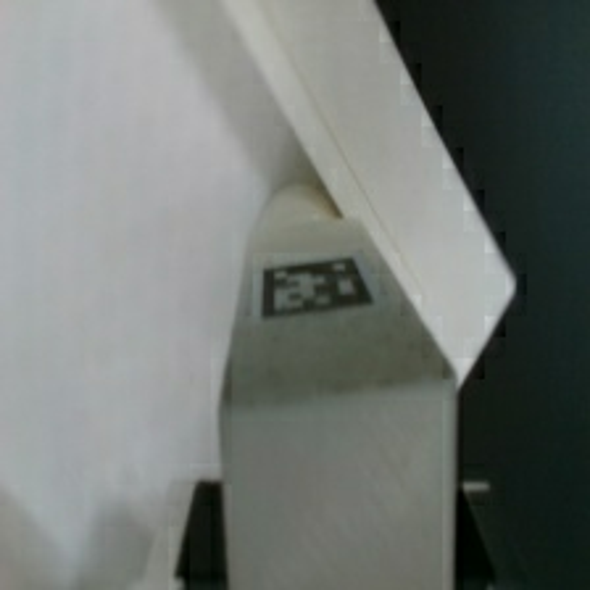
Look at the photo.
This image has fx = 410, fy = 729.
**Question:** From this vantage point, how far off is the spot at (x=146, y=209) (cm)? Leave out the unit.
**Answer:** 13.7

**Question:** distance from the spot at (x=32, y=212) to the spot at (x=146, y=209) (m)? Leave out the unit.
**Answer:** 0.035

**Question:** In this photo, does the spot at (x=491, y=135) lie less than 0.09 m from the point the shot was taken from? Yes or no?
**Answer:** No

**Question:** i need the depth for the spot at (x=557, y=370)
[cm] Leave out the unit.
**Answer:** 16.3

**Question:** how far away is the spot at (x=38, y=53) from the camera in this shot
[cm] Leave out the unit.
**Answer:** 12.6

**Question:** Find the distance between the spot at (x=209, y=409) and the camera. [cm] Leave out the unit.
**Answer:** 15.0

